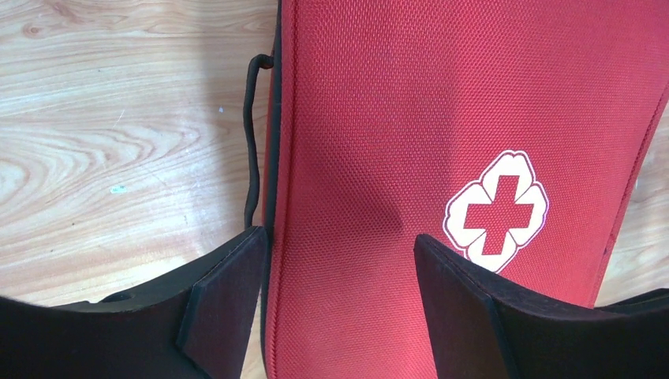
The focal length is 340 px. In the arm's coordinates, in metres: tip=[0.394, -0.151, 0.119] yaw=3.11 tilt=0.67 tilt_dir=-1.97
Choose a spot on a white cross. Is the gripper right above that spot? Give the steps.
White cross: pixel (497, 212)
Where the gripper would land: (338, 235)
Gap right in the picture ≈ 0.079 m
Gap up in the picture ≈ 0.005 m
Picture right, in the arm's axes = (cos(yaw), sin(yaw)) = (cos(3.11), sin(3.11)) = (-1.000, 0.032)
Picture up, in the arm's axes = (-sin(yaw), cos(yaw)) = (-0.032, -1.000)
Move = gap right × picture right + gap up × picture up = 0.079 × (-1.000, 0.032) + 0.005 × (-0.032, -1.000) = (-0.079, -0.002) m
New position = tip + move = (0.394, -0.151) + (-0.079, -0.002) = (0.315, -0.153) m
Length of the move = √((-0.079)² + (-0.002)²) = 0.079 m
Lined up (within 0.02 m)? 0.079 ≥ 0.02, so no
